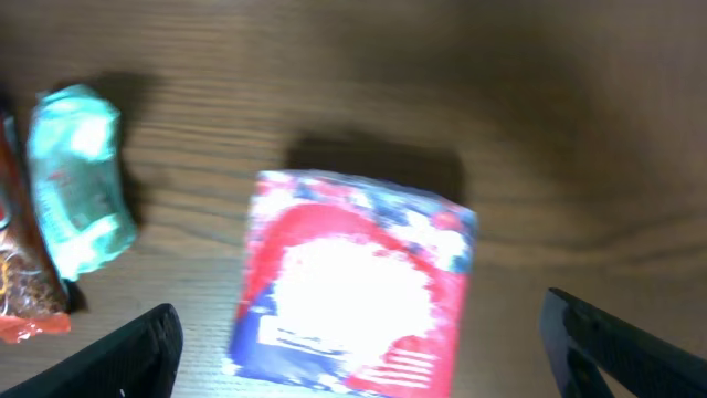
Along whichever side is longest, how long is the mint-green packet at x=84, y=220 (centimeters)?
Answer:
11.0 centimeters end to end.
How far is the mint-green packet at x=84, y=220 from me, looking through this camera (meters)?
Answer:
It's about 0.207 meters away.
